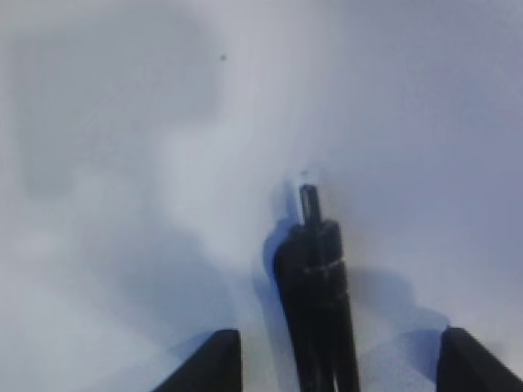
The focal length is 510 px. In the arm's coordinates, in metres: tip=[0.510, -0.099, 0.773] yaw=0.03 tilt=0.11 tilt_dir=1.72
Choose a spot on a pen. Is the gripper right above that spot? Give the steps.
Pen: at (321, 331)
Where the gripper would land: (341, 364)
Error right in the image ≈ -0.005 m
Error up in the image ≈ 0.011 m
Image right, in the arm's axes = (cos(yaw), sin(yaw)) = (cos(0.03), sin(0.03)) = (1.000, 0.030)
Image up, in the arm's axes = (-sin(yaw), cos(yaw)) = (-0.030, 1.000)
Move = error right × image right + error up × image up = -0.005 × (1.000, 0.030) + 0.011 × (-0.030, 1.000) = (-0.005, 0.011) m
New position = tip + move = (0.510, -0.099) + (-0.005, 0.011) = (0.505, -0.088) m
Distance to move = √((-0.005)² + 0.011²) = 0.012 m
Lined up (within 0.02 m)? 0.012 < 0.02, so yes
